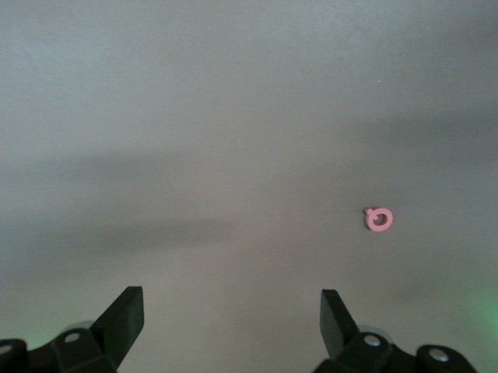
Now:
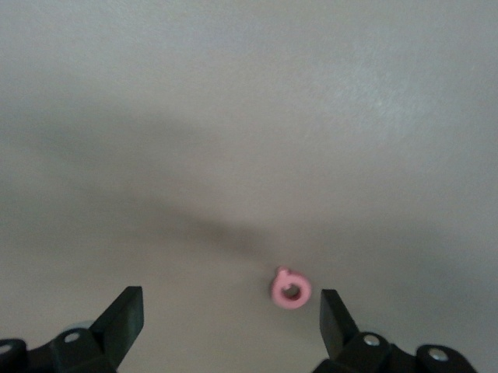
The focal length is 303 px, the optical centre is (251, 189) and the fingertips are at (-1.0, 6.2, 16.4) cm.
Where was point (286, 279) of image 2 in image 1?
[373, 213]
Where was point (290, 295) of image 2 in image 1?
[380, 222]
